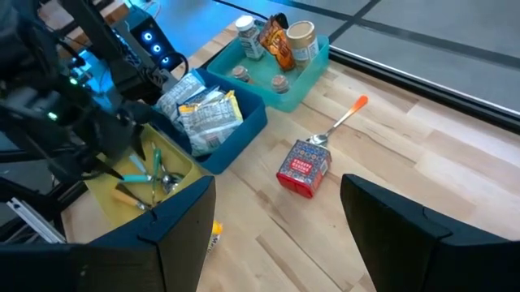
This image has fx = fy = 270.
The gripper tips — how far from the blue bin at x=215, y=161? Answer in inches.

16.4 in

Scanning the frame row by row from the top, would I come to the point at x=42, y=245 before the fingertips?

no

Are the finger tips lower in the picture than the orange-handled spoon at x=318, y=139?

yes

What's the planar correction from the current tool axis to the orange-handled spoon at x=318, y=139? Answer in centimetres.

right: 10.4 cm, down: 11.4 cm

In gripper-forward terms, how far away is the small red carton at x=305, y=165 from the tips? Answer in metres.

0.310 m

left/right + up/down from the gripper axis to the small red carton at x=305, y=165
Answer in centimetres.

right: 6.8 cm, down: 13.5 cm

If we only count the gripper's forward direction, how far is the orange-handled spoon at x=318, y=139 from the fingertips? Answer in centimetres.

38.2 cm

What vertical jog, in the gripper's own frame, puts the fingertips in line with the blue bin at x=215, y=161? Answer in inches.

down: 6.2 in

